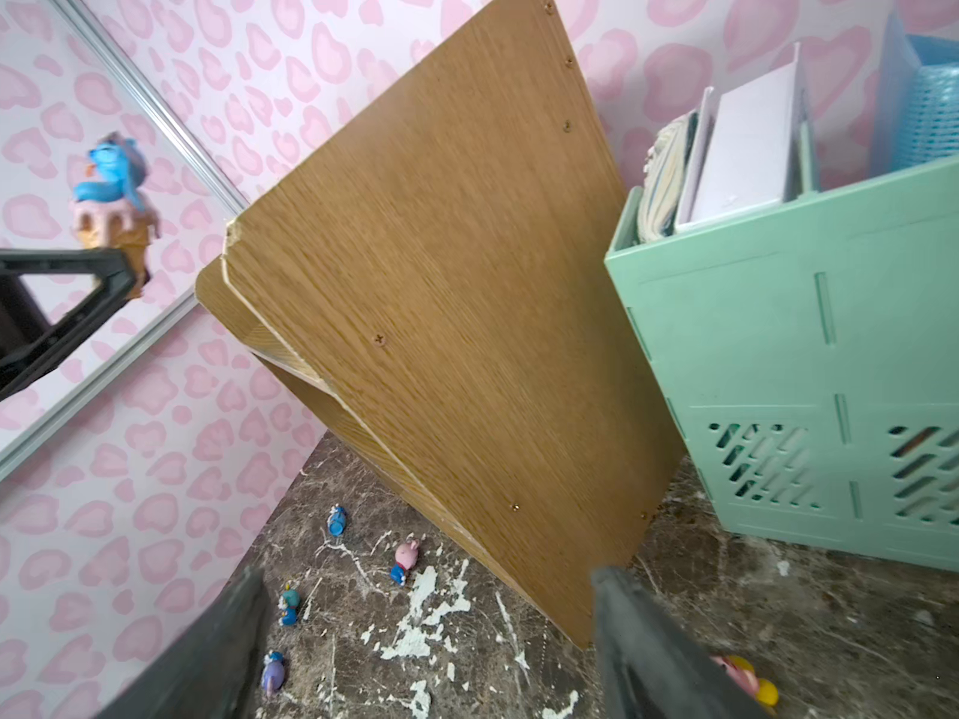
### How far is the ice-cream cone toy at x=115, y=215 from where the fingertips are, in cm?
~22.5 cm.

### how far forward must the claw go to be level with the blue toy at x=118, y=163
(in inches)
~6.2 in.

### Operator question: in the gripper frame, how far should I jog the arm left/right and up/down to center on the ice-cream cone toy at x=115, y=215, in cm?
Left: 15.9 cm and up: 5.9 cm.

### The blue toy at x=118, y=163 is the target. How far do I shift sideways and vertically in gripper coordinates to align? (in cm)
Left: 15.7 cm and up: 8.1 cm.

